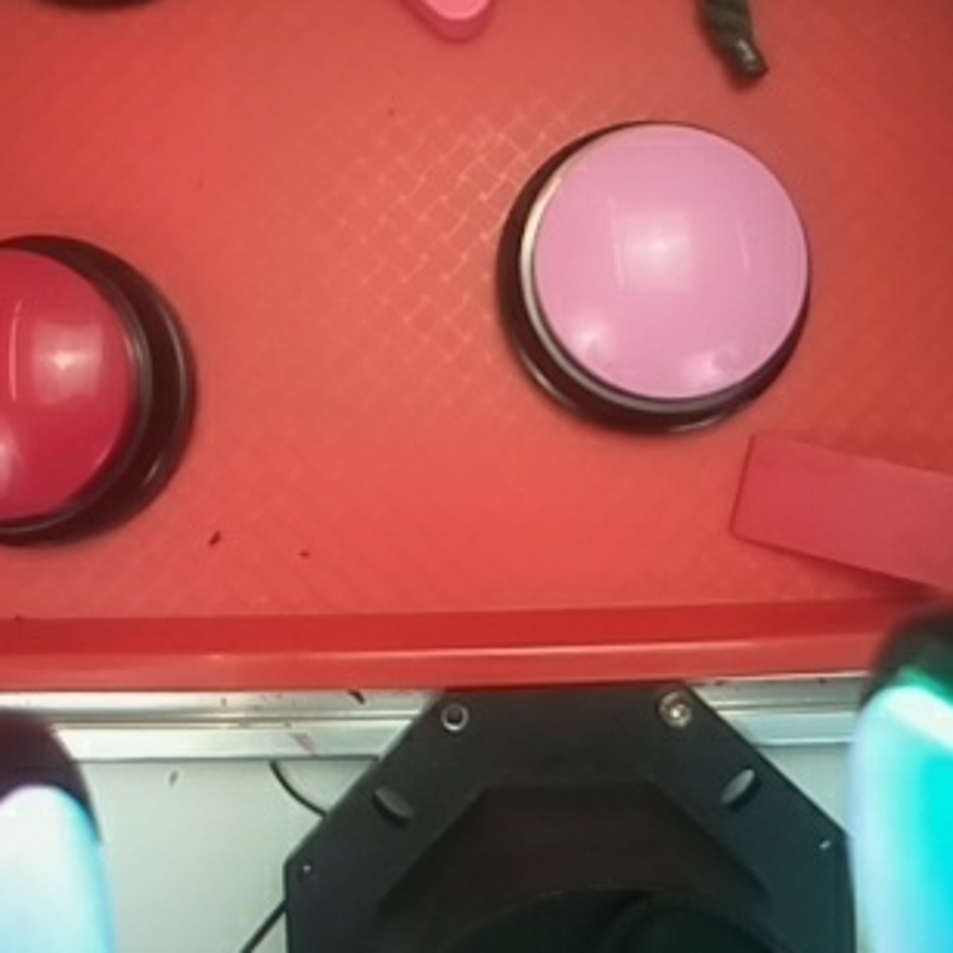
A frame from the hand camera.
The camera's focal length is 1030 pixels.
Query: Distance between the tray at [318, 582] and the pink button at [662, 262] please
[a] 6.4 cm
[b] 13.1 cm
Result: [b] 13.1 cm
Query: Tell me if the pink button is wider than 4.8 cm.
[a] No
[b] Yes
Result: [b] Yes
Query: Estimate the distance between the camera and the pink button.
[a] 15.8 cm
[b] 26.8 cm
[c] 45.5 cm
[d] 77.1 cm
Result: [b] 26.8 cm
